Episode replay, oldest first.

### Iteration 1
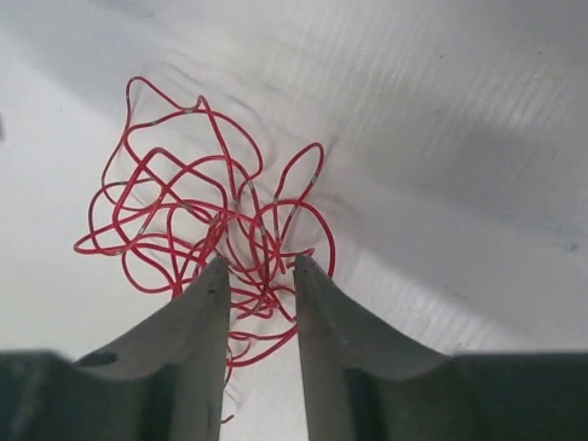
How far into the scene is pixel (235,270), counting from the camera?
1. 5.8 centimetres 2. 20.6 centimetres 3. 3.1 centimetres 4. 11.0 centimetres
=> 2
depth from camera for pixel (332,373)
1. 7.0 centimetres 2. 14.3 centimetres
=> 1
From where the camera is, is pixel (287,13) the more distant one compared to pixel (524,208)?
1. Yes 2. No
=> 1
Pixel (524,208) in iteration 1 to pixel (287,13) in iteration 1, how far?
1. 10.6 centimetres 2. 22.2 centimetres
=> 1

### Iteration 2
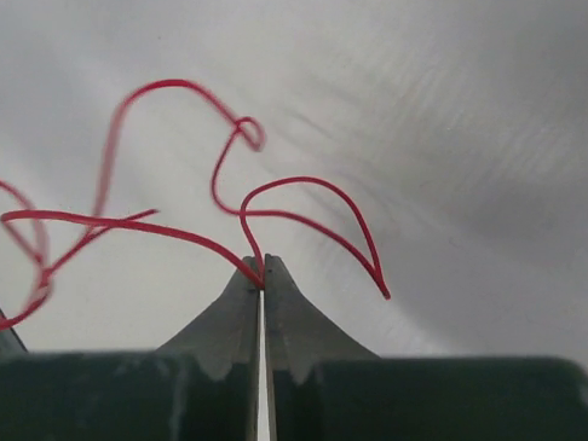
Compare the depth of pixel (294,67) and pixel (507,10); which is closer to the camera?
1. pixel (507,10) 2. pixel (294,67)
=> 1
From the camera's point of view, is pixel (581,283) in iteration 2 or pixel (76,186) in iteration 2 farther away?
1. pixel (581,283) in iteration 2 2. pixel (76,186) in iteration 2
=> 2
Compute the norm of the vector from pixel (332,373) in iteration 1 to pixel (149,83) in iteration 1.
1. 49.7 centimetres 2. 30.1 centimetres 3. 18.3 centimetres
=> 3
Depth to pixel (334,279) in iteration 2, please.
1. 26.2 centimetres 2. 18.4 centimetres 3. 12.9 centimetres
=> 2
